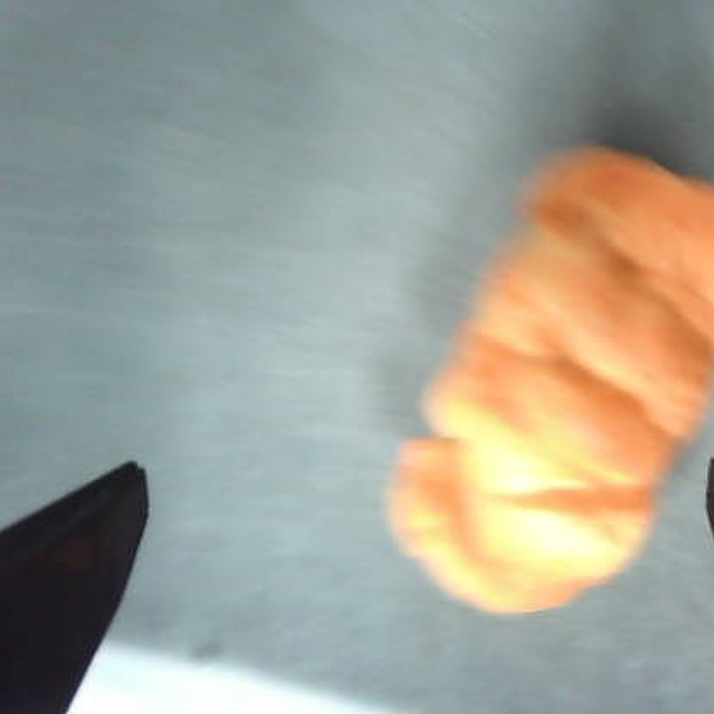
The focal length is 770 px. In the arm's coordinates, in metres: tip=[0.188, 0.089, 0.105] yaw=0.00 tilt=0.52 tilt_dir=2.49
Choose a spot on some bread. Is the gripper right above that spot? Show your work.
Bread: at (577, 379)
Spot straight below the gripper: (523, 423)
Offset right in the picture ≈ 0.011 m
Offset up in the picture ≈ 0.010 m
Picture right, in the arm's axes = (cos(yaw), sin(yaw)) = (cos(0.00), sin(0.00)) = (1.000, 0.000)
Picture up, in the arm's axes = (-sin(yaw), cos(yaw)) = (0.000, 1.000)
Move = offset right × picture right + offset up × picture up = 0.011 × (1.000, 0.000) + 0.010 × (0.000, 1.000) = (0.011, 0.010) m
Target = tip + move = (0.188, 0.089) + (0.011, 0.010) = (0.199, 0.099) m
Length of the move = √(0.011² + 0.010²) = 0.015 m
Lined up (within 0.02 m)? 0.015 < 0.02, so yes
